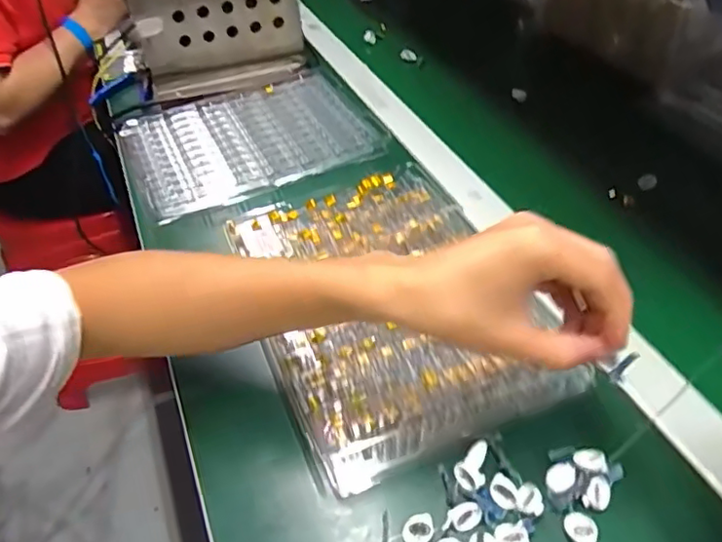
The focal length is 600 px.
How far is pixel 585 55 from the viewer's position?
0.860m

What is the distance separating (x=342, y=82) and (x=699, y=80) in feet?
1.338

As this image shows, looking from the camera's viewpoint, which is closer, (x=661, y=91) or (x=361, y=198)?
(x=361, y=198)

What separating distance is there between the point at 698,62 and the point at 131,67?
0.718 meters

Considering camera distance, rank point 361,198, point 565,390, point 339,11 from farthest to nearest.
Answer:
point 339,11
point 361,198
point 565,390

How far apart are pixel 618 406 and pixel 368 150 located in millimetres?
368

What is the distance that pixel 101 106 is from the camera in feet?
2.605

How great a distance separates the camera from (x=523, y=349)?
33.9 centimetres

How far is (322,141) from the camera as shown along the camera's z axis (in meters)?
0.682

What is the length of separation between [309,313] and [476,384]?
133 mm

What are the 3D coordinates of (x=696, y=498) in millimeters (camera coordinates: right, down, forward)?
(205, 139, 379)

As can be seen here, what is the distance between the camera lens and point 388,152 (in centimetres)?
64.0

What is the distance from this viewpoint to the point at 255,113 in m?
0.730

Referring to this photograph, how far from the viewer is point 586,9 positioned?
809mm

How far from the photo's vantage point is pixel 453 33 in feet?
4.340

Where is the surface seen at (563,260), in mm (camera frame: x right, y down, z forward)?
(106, -5, 323)

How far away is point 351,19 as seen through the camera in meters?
1.082

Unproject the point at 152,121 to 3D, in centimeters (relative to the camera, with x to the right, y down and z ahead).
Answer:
(-25.1, -18.0, 71.5)

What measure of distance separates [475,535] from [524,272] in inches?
6.30

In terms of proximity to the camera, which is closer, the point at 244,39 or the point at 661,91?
the point at 661,91

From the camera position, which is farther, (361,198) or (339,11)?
(339,11)

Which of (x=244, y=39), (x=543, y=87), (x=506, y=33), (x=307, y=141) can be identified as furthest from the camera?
(x=506, y=33)

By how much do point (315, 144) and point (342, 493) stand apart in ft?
1.346
